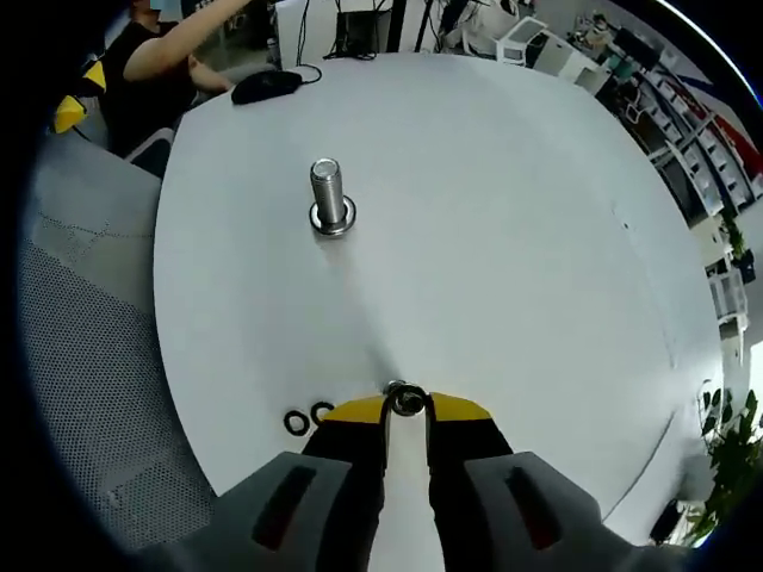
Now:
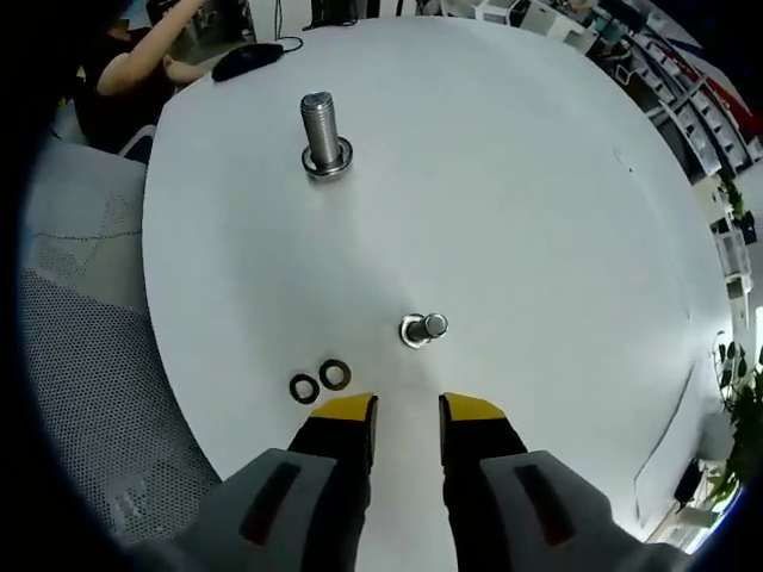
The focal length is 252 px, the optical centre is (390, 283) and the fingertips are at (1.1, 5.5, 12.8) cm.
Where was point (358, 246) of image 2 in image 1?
[355, 304]
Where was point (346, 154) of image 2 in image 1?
[350, 215]
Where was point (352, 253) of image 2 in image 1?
[349, 310]
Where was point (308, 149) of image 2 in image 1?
[315, 206]
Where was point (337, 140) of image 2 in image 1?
[343, 201]
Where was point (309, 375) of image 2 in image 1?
[302, 413]
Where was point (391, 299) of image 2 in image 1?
[382, 356]
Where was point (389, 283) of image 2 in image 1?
[382, 338]
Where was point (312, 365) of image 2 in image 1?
[305, 404]
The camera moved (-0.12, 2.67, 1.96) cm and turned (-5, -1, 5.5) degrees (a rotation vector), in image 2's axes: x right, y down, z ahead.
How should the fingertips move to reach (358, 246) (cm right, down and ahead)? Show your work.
Same point in image 1: (355, 304)
Lens distortion: small
With the camera's turn undone = (355, 304) rotated by (5, 1, -5.5) degrees = (361, 285)
Parallax in y = 285 - 246 = 39 px
Pixels from centre = 285 - 283 = 2 px
Depth = (focal length * move down - pixels from centre * move ahead) / parallax = (252 * 2.67 - 2 * 1.96) / 39 = (672.84 - 3.92) / 39 = 668.92 / 39 = 17.2 cm
Right of the camera = (x - centre x) * depth / focal length = (358 - 390) * 17.2 / 252 = -2.2 cm
Down from the camera = (y - centre y) * depth / focal length = (246 - 283) * 17.2 / 252 = -2.5 cm
From the fingertips = (right, down, depth) - fingertips = (-2.2, -2.5, 17.2) - (1.1, 5.5, 12.8) = (-3.3, -8.0, 4.4) cm
Between the fingers? no
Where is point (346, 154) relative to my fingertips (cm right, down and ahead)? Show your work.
Same point in image 1: (350, 215)
Lens distortion: too large to triangulate
Estimated depth ≈ 15.7 cm
Right of the camera ≈ -3.1 cm
Down from the camera ≈ -9.1 cm
From the fingertips = (right, down, depth) - fingertips = (-3.1, -9.1, 15.7) - (1.1, 5.5, 12.8) = (-4.2, -14.6, 2.9) cm
Between the fingers? no
